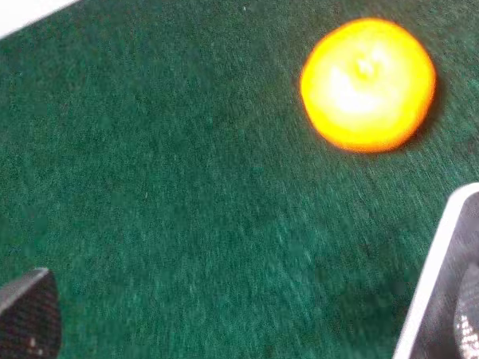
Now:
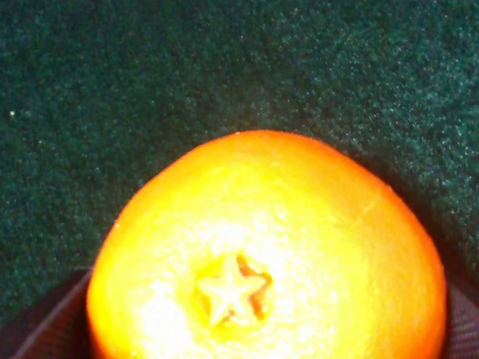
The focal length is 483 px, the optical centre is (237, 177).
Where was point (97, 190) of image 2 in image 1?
[282, 51]
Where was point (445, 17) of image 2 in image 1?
out of view
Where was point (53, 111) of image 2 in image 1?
[261, 11]
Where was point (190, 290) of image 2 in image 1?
[354, 66]
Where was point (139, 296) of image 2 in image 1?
[336, 68]
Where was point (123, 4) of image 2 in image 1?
out of view
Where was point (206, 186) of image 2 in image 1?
[360, 35]
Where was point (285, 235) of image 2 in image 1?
[388, 52]
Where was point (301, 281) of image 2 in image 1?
[391, 66]
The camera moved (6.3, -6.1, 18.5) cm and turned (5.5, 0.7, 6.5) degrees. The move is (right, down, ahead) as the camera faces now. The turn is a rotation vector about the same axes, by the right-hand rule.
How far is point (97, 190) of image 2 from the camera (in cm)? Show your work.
Same point in image 1: (282, 51)
Lens distortion: small
Without the rotation = (282, 51) rotated by (-5.5, -0.7, -6.5) degrees = (264, 96)
Parallax in x = 264 - 97 = 167 px
Pixels from centre = 264 - 237 = 27 px
Depth = (focal length * move right - pixels from centre * move ahead) / parallax = (483 * 6.3 - 27 * 18.5) / 167 = (3042.9 - 499.5) / 167 = 2543.4 / 167 = 15.2 cm
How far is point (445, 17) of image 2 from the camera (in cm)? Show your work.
Same point in image 1: out of view, so can't triangulate
Depth by eye: about 14.8 cm
